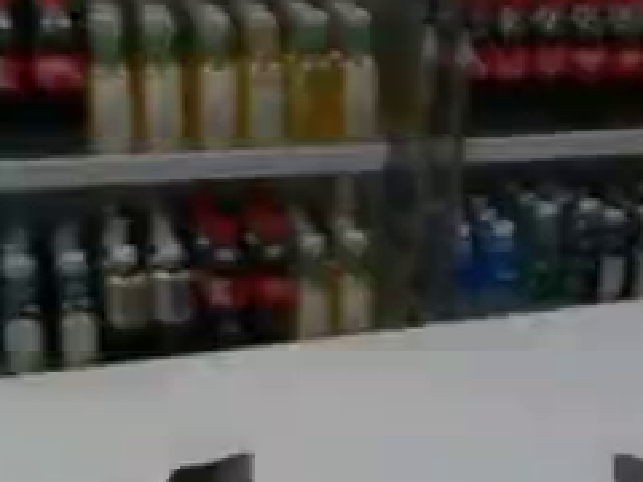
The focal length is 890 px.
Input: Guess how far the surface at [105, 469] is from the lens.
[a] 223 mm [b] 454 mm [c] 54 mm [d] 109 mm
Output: [b] 454 mm
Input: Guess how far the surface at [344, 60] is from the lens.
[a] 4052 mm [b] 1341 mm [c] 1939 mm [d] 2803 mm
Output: [b] 1341 mm
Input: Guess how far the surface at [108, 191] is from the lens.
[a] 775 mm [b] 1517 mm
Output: [b] 1517 mm
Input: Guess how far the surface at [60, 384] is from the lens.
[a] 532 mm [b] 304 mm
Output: [a] 532 mm
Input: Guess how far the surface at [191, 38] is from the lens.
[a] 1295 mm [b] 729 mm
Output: [a] 1295 mm
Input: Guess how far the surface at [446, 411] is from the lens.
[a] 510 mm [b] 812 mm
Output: [a] 510 mm
